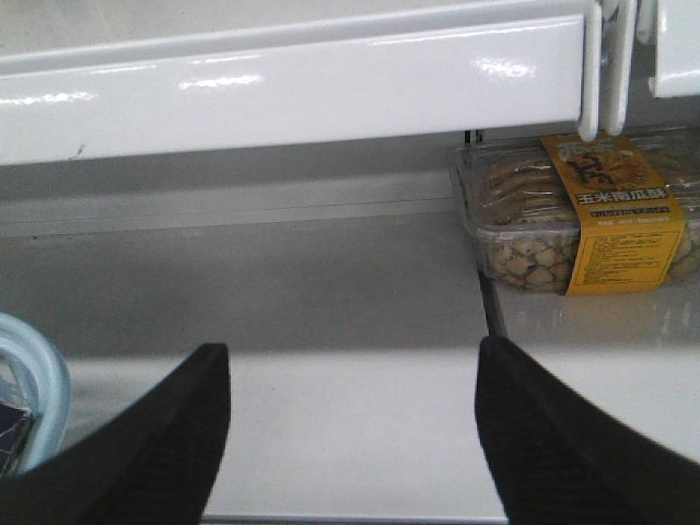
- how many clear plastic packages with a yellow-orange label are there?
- just one
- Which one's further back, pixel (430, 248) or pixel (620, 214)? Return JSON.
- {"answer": "pixel (430, 248)"}
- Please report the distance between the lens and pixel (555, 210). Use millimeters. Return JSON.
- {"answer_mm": 426}
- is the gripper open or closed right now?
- open
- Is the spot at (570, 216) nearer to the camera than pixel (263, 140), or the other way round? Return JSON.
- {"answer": "pixel (263, 140)"}
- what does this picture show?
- A mostly empty white metal shelf with a clear plastic pack of snacks with a yellow-orange label at the right, part of a light blue rounded object at the left edge, and two dark gripper fingers in front.
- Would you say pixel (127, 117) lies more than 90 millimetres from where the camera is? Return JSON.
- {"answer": true}
